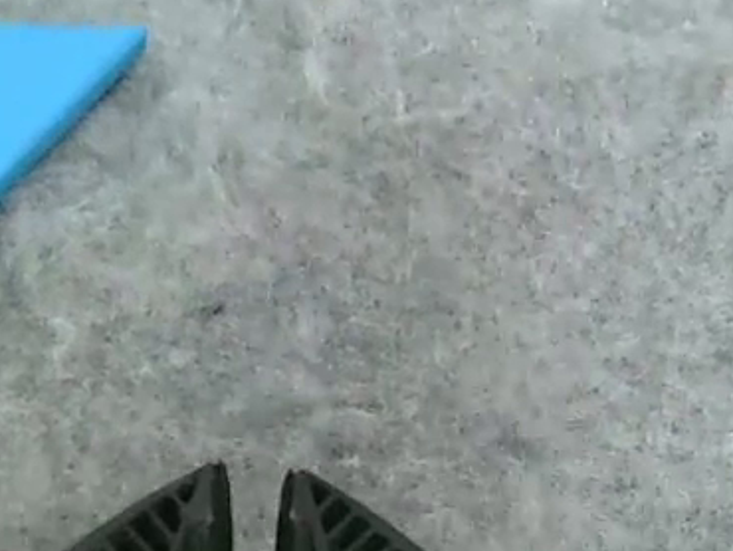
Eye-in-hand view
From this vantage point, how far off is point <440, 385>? 18.0 cm
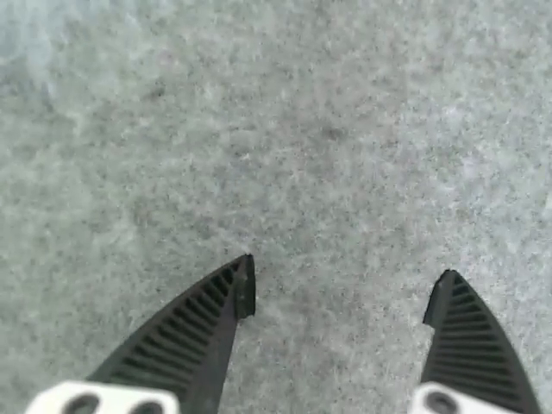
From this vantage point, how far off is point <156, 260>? 13.6 cm
